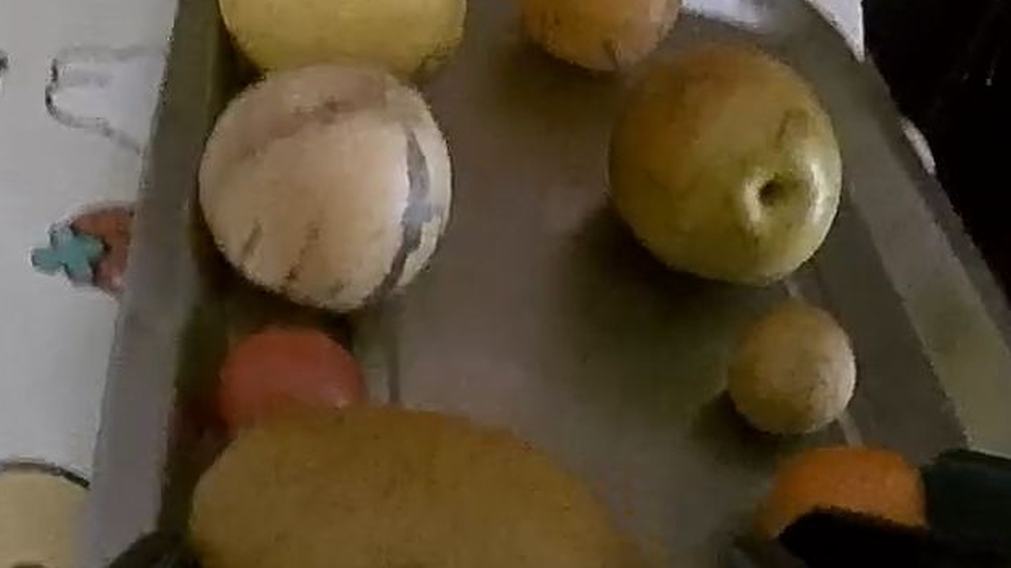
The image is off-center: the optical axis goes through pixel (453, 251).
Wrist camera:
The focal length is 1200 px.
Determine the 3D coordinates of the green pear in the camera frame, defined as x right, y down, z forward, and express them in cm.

5.6, -1.8, 24.0

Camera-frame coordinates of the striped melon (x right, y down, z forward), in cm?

-2.2, -1.6, 21.1

